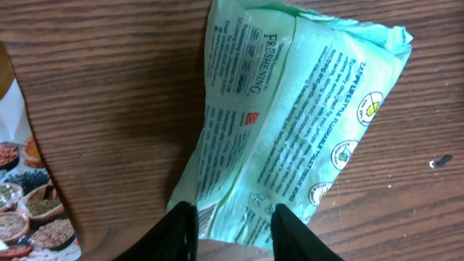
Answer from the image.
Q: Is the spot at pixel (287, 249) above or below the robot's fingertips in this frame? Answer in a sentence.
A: In the frame, the spot at pixel (287, 249) is below the robot's fingertips.
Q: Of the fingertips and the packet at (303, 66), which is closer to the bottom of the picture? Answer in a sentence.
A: The fingertips are closer to the bottom edge than the packet at (303, 66).
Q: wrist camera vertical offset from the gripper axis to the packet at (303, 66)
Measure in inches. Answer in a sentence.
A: In the tool frame, the up-or-down offset from the tool line to the packet at (303, 66) is 2.2 in up.
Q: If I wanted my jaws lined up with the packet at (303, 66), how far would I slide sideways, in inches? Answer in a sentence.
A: I need to move sideways to line up with the packet at (303, 66), and the move is 1.0 in right.
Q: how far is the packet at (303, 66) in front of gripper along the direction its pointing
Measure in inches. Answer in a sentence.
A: The packet at (303, 66) lies ahead of the gripper tips, along the gripper axis, by 0.4 in.
